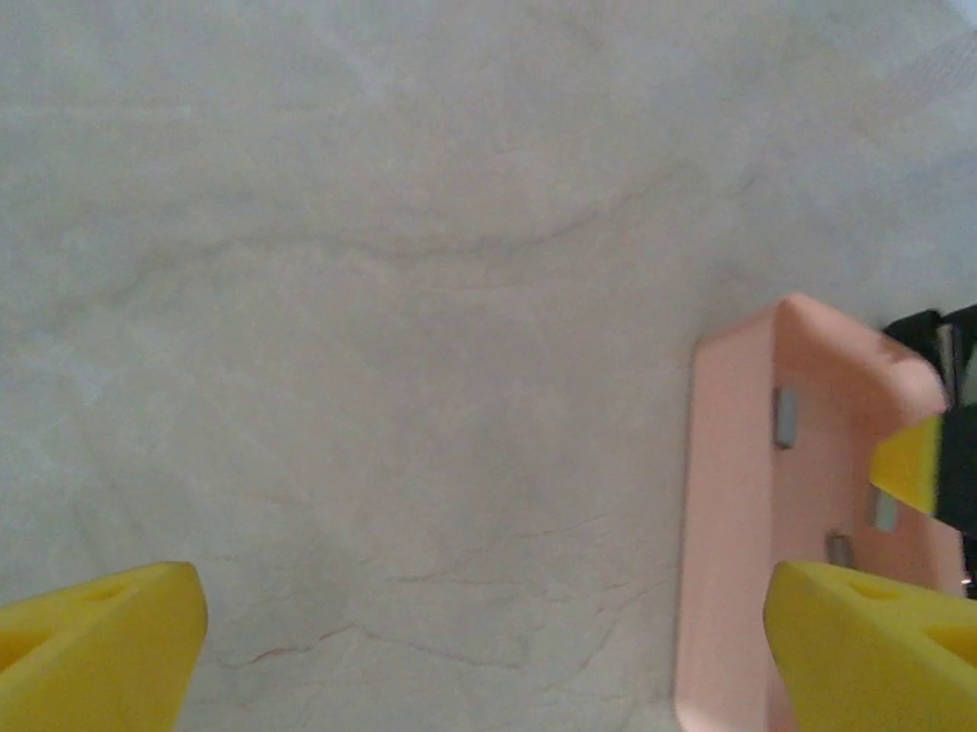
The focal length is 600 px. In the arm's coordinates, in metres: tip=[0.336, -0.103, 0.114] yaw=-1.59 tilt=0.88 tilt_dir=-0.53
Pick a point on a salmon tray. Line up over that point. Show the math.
Salmon tray: pixel (730, 517)
Spot straight below the gripper: (314, 571)
Offset right in the image ≈ 0.143 m
Offset up in the image ≈ 0.015 m
Image right, in the arm's axes = (cos(yaw), sin(yaw)) = (cos(-1.59), sin(-1.59)) = (-0.019, -1.000)
Image up, in the arm's axes = (-sin(yaw), cos(yaw)) = (1.000, -0.019)
Move = offset right · image right + offset up · image up = 0.143 · (-0.019, -1.000) + 0.015 · (1.000, -0.019) = (0.012, -0.143) m
Goal = tip + move = (0.336, -0.103) + (0.012, -0.143) = (0.348, -0.246) m
Distance to move = √(0.012² + (-0.143)²) = 0.144 m
Lined up before moving (within 0.02 m)? 0.144 ≥ 0.02, so no
